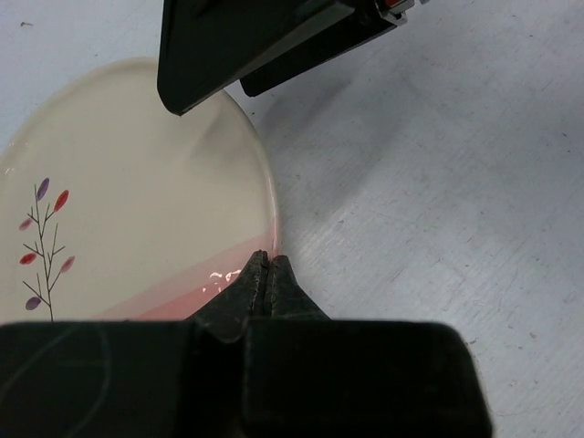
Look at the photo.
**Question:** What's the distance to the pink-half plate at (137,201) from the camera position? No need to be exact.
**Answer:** 18 cm.

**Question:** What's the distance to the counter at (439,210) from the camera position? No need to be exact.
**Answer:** 21 cm.

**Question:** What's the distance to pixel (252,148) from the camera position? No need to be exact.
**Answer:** 17 cm.

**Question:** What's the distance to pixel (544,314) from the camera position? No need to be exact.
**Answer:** 20 cm.

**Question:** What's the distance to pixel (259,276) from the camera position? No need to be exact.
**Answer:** 11 cm.

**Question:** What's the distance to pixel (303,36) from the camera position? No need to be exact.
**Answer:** 10 cm.

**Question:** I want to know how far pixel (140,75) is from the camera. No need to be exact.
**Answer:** 19 cm.

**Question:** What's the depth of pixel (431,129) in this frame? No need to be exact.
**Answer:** 22 cm.

